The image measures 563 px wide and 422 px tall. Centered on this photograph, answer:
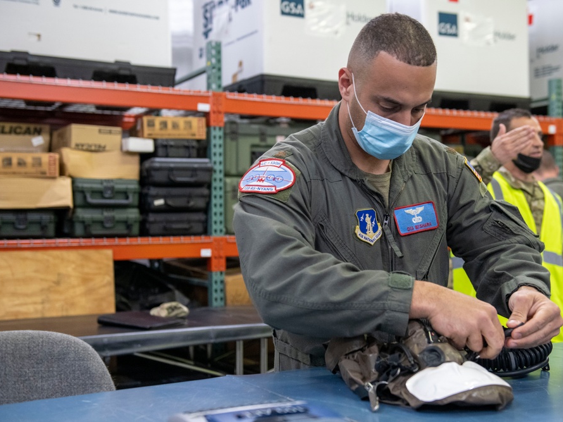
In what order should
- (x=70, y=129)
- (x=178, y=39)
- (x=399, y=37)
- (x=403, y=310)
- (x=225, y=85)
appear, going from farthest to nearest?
(x=178, y=39) → (x=225, y=85) → (x=70, y=129) → (x=399, y=37) → (x=403, y=310)

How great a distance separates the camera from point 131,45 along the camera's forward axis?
12.9ft

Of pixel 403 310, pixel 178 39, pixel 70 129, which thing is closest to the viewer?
pixel 403 310

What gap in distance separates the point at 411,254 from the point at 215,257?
250cm

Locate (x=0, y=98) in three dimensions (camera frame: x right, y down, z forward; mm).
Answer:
(-1556, -624, 3664)

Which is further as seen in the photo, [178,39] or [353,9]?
[178,39]

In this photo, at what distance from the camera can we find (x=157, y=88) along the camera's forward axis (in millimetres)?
3845

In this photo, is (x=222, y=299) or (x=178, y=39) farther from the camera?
(x=178, y=39)

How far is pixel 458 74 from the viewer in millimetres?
4665

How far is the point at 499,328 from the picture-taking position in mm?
1257

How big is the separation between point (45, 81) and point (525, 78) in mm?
3399

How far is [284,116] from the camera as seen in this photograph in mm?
4137

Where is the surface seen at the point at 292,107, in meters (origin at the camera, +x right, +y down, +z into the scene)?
(0.07, -0.64, 4.11)

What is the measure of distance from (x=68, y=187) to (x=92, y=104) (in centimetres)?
51

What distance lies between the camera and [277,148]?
1.62 meters

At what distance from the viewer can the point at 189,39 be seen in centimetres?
578

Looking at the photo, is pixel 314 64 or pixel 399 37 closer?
pixel 399 37

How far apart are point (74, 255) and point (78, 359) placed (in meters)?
2.17

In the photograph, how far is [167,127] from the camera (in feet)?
12.9

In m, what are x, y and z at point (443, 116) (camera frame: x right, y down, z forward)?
(1.12, -0.66, 4.55)

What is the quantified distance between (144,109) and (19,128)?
0.82 m

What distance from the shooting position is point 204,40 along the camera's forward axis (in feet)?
16.1

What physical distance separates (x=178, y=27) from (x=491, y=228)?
4619mm
